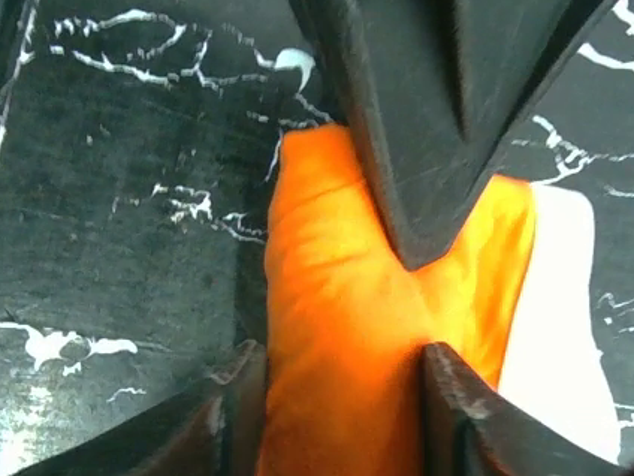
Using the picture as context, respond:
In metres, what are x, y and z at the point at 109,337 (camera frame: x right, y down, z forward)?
(-0.053, 0.026, 0.172)

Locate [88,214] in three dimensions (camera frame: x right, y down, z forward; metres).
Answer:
(-0.061, -0.006, 0.180)

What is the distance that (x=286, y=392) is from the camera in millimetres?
139

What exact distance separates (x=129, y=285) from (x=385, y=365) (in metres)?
0.08

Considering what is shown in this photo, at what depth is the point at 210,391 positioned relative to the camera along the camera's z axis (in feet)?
0.35

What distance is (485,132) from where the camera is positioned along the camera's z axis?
5.66 inches

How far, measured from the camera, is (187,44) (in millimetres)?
200

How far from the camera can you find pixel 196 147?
7.54 inches

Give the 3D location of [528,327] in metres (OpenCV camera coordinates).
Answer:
(0.060, 0.025, 0.177)

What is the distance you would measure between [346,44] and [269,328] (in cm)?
6.5

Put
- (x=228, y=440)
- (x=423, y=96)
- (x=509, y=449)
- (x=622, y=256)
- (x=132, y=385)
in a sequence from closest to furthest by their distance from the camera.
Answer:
(x=509, y=449) < (x=228, y=440) < (x=423, y=96) < (x=132, y=385) < (x=622, y=256)

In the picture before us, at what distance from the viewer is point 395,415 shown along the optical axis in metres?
0.13

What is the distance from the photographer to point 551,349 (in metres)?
0.17

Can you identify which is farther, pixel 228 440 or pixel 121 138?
pixel 121 138

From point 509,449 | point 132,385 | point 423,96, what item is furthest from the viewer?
point 132,385

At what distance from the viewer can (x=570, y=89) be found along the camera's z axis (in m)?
0.23

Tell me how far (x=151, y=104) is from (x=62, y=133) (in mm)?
26

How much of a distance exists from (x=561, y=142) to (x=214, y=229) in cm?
12.0

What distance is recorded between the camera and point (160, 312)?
0.18 m

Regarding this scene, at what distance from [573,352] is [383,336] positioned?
6.9 centimetres

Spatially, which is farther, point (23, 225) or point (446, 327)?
point (23, 225)

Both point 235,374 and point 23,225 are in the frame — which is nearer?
point 235,374
